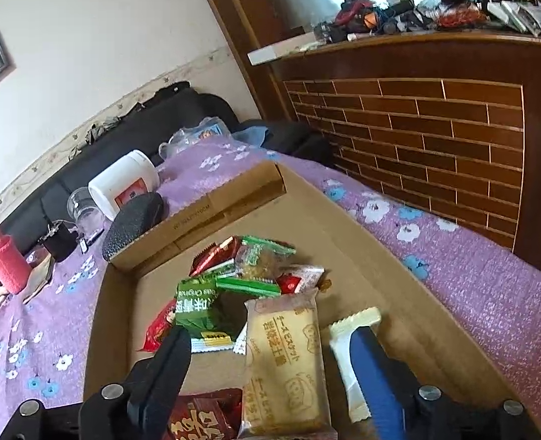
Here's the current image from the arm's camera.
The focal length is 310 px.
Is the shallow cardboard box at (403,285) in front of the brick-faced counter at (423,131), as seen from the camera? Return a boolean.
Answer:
true
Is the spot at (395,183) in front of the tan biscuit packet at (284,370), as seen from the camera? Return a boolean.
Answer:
false
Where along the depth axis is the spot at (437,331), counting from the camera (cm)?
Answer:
roughly 12.3 cm
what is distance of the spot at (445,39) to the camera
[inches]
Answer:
roughly 20.3 in
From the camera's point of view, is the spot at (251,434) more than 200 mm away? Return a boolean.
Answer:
false
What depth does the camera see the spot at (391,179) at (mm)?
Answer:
roughly 955 mm
